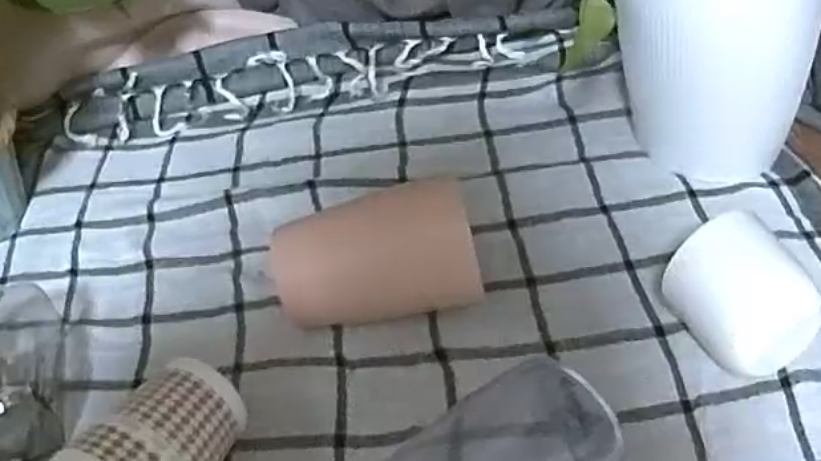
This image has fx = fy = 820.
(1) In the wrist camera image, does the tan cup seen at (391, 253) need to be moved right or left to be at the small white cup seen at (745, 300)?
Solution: right
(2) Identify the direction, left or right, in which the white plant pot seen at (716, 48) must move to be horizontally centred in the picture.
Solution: left
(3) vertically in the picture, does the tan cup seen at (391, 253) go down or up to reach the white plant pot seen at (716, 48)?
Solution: up
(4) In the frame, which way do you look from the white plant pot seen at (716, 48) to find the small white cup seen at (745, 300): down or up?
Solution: down
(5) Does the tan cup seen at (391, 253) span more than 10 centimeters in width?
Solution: no
